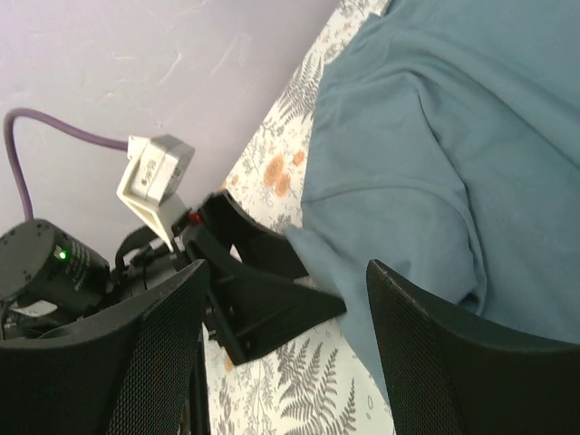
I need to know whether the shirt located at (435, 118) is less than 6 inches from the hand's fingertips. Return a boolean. false
